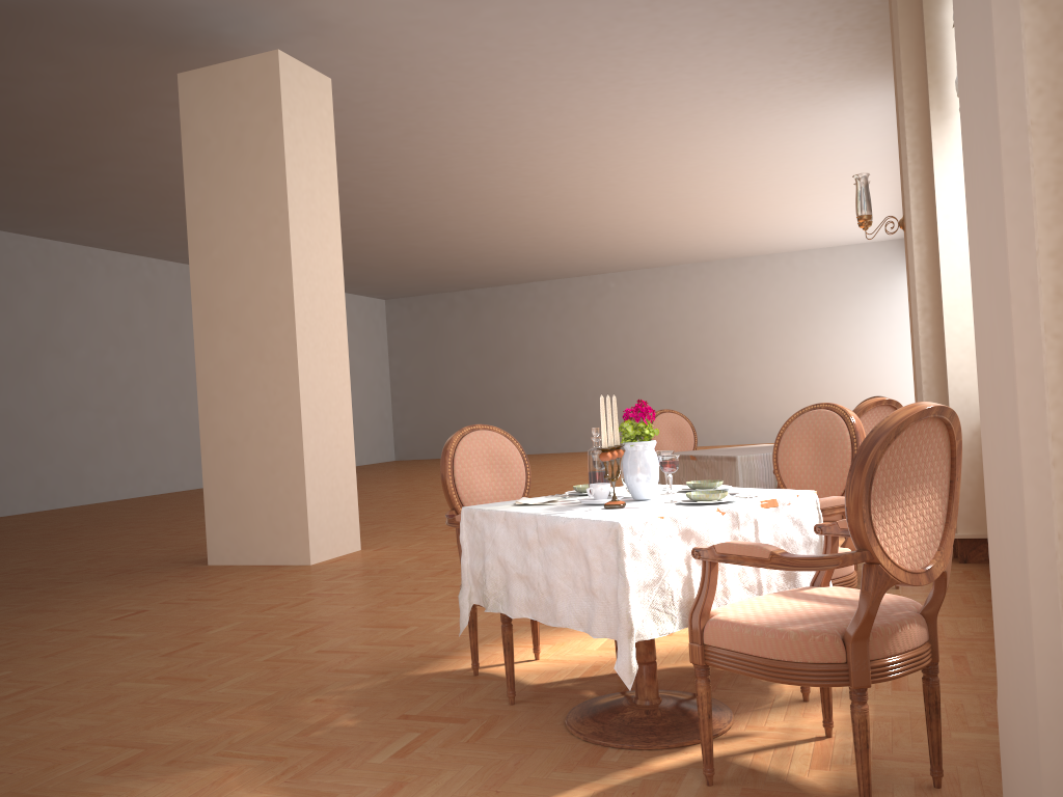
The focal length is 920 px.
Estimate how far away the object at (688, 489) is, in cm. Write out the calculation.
Endpoints: (678, 489), (732, 487)
True size ≈ 17.2 cm
Apparent size = √((732 - 678)² + (489 - 487)²) = 54 px
Distance = focal length × true size / apparent size = 920 × 17.2 / 54 = 293.0 cm
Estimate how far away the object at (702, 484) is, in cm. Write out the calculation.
Endpoints: (685, 484), (722, 483)
True size ≈ 11.9 cm
Apparent size = √((722 - 685)² + (484 - 483)²) = 37 px
Distance = focal length × true size / apparent size = 920 × 11.9 / 37 = 295.9 cm
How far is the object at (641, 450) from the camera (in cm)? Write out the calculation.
Endpoints: (639, 399), (639, 500)
True size ≈ 30.3 cm
Apparent size = 500 - 399 = 101 px
Distance = focal length × true size / apparent size = 920 × 30.3 / 101 = 276.0 cm
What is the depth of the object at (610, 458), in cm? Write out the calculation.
Endpoints: (610, 396), (613, 508)
True size ≈ 31.9 cm
Apparent size = √((613 - 610)² + (508 - 396)²) = 112 px
Distance = focal length × true size / apparent size = 920 × 31.9 / 112 = 262.0 cm
